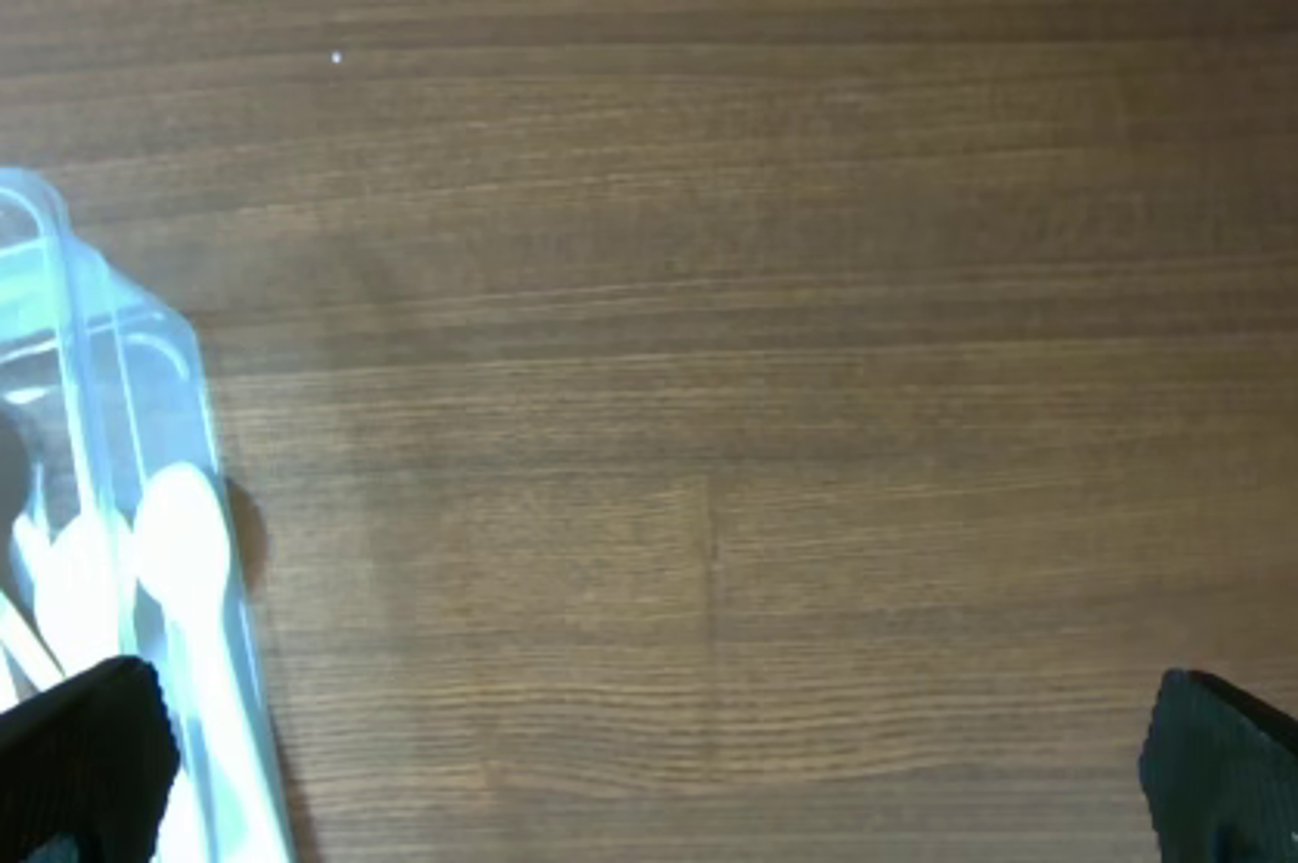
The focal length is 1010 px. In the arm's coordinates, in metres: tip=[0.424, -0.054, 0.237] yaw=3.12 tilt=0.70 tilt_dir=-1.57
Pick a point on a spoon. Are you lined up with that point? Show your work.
Spoon: at (178, 523)
Where the gripper would land if lowered straight down: (672, 652)
Error right in the picture ≈ -0.169 m
Error up in the picture ≈ 0.041 m
Picture right, in the arm's axes = (cos(yaw), sin(yaw)) = (cos(3.12), sin(3.12)) = (-1.000, 0.022)
Picture up, in the arm's axes = (-sin(yaw), cos(yaw)) = (-0.022, -1.000)
Move = error right × picture right + error up × picture up = -0.169 × (-1.000, 0.022) + 0.041 × (-0.022, -1.000) = (0.168, -0.045) m
Goal = tip + move = (0.424, -0.054) + (0.168, -0.045) = (0.592, -0.099) m
Length of the move = √(0.168² + (-0.045)²) = 0.174 m
Lined up (within 0.02 m)? 0.174 ≥ 0.02, so no
